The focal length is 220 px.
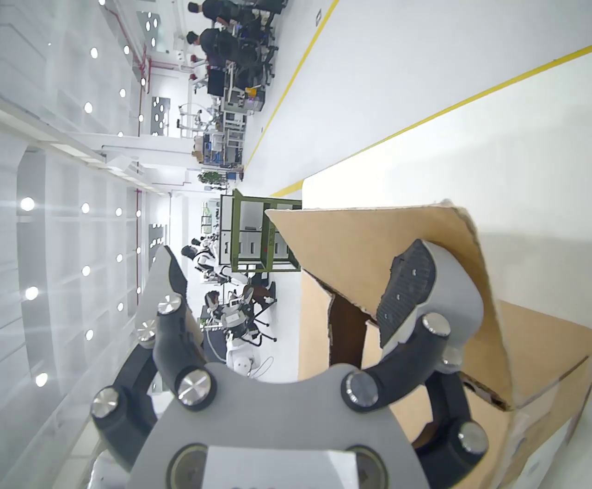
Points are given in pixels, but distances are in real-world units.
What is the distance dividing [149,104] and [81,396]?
7.24 metres

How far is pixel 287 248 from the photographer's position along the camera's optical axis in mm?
2239

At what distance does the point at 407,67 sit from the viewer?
1110 millimetres

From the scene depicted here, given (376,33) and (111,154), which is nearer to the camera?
(376,33)

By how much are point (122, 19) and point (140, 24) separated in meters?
0.63

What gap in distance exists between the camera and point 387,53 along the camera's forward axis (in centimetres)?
124.1

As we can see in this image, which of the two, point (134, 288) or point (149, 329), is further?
point (134, 288)

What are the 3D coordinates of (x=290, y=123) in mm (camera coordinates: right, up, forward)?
(15, 1449, 2796)

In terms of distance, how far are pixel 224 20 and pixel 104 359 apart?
733.5 cm

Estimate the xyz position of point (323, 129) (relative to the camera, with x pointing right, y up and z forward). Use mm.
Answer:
(319, 972, 1979)

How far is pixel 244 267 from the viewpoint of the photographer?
2244 mm

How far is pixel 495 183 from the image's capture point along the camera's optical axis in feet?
0.76

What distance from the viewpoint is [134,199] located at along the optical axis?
20.978ft

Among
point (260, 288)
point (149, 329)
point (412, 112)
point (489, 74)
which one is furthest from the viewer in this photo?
point (260, 288)

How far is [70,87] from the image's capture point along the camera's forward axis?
3.71 metres

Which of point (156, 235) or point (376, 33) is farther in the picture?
point (156, 235)

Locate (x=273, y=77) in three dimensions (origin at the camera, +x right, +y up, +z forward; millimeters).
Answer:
(-254, 2654, 3570)

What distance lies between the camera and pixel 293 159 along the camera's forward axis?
8.758 ft

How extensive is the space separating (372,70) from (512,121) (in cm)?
153.9

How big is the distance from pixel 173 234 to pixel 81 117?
3.40 m

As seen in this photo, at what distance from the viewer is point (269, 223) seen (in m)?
2.00

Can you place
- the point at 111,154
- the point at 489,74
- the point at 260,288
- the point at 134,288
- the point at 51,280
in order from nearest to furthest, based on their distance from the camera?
the point at 489,74
the point at 260,288
the point at 51,280
the point at 111,154
the point at 134,288

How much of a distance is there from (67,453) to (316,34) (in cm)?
798.2
